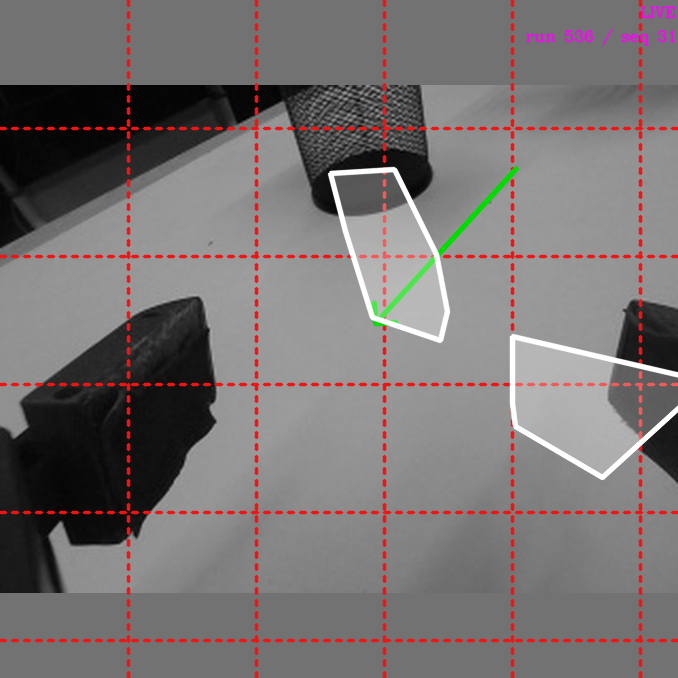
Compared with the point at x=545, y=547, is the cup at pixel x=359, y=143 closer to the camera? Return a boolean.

false

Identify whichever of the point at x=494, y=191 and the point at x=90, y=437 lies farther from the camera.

point at x=494, y=191

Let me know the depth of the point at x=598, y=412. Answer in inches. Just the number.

6.0

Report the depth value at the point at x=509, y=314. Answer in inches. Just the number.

7.8

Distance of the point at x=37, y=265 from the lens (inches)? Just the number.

13.8

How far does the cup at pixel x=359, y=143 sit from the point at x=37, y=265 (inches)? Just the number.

9.9

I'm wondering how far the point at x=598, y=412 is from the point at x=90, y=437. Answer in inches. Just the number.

6.0

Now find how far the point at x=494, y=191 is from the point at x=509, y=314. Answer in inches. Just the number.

4.4

